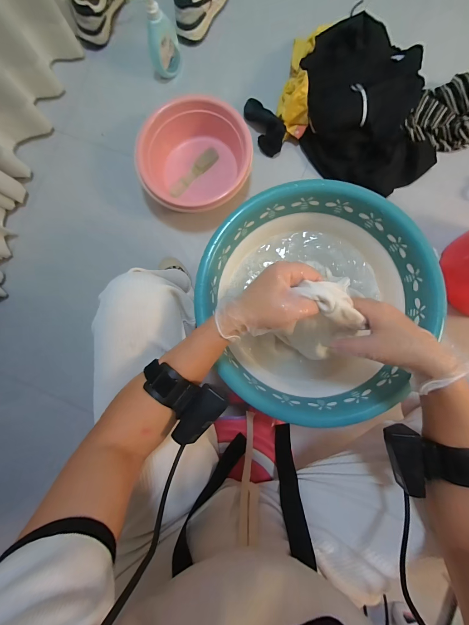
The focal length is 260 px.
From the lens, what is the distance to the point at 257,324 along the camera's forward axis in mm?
278

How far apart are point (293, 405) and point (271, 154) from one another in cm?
76.4

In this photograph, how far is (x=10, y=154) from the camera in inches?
30.90

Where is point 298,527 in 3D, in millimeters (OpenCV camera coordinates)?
(89, 300, 357)

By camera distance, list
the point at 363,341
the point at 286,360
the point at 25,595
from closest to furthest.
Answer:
the point at 25,595 → the point at 363,341 → the point at 286,360

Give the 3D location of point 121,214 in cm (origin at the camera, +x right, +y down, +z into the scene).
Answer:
(-50.7, -44.0, 114.6)

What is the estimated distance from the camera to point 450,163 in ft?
2.496

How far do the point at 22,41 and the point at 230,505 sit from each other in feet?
4.162

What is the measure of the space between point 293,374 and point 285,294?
0.278 metres

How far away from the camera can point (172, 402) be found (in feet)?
0.932

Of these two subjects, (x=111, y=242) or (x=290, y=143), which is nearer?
(x=290, y=143)

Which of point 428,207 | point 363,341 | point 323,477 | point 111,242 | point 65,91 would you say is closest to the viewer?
point 363,341

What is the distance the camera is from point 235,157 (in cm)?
78.9

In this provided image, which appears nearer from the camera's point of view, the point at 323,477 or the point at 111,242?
the point at 323,477

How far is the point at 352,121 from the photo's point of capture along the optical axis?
0.724 meters

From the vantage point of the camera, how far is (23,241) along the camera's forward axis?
0.865 m

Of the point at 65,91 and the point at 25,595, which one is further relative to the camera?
the point at 65,91

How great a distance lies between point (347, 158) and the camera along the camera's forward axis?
76.2cm

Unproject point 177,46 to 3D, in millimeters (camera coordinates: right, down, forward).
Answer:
(-184, -859, 826)

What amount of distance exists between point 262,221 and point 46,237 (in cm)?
86.5

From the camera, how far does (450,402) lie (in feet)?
0.888

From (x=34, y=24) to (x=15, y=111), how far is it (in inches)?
9.62

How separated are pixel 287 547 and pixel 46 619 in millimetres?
297
